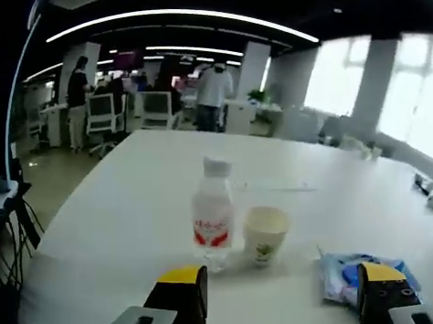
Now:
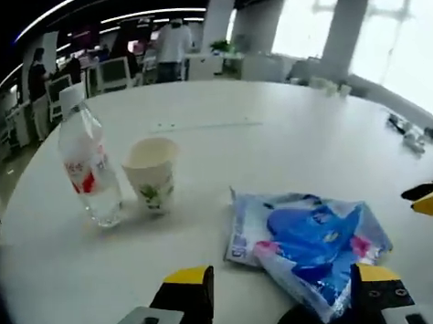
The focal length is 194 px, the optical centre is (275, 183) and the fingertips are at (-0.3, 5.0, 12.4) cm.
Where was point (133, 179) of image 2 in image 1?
[252, 238]
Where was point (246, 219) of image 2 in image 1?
[330, 271]
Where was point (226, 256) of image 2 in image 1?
[322, 296]
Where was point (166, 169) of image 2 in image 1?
[285, 235]
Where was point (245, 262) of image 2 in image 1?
[335, 300]
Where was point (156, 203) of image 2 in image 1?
[265, 258]
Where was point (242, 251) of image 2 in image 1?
[333, 292]
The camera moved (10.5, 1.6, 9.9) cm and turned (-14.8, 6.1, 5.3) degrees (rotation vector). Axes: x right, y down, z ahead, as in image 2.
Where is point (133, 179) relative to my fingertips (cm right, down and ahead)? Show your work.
Match in image 1: (252, 238)
Lens distortion: too large to triangulate
Depth ≈ 17.1 cm
Right of the camera ≈ -15.5 cm
Down from the camera ≈ -0.5 cm
Offset = (right, down, depth) − fingertips = (-15.5, -0.5, 17.1) − (-0.3, 5.0, 12.4) = (-15.2, -5.5, 4.7) cm
Would closing now pinch that exact spot? no
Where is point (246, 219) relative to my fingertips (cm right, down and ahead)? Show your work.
Match in image 1: (330, 271)
Lens distortion: too large to triangulate
Depth ≈ 23.0 cm
Right of the camera = (x − centre x) × depth ÷ focal length = (246 − 275) × 23.0 ÷ 194 = -3.4 cm
Down from the camera = (y − centre y) × depth ÷ focal length = (219 − 183) × 23.0 ÷ 194 = 4.3 cm
Offset = (right, down, depth) − fingertips = (-3.4, 4.3, 23.0) − (-0.3, 5.0, 12.4) = (-3.1, -0.7, 10.6) cm
Would closing now pinch that exact spot? no
